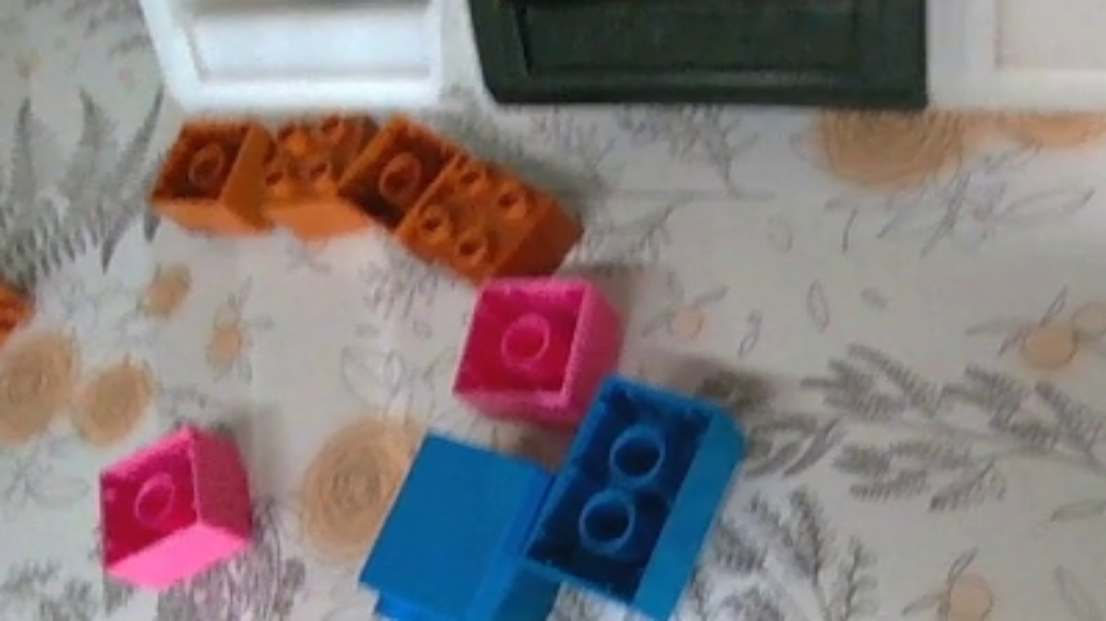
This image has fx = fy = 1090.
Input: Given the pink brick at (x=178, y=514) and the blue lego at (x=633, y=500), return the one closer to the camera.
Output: Pretty sure it's the blue lego.
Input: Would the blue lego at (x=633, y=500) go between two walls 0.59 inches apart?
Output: no
